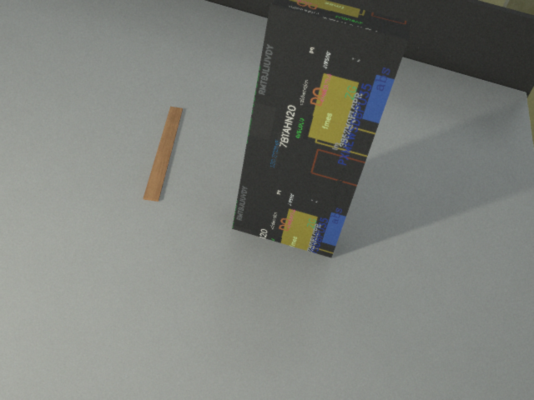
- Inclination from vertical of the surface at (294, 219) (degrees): 0°
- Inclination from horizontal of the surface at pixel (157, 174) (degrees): 0°
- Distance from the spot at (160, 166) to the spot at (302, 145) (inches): 8 inches
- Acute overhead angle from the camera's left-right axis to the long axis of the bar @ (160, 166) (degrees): 88°
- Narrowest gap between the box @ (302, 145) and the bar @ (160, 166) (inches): 3 inches
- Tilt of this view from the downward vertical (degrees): 49°
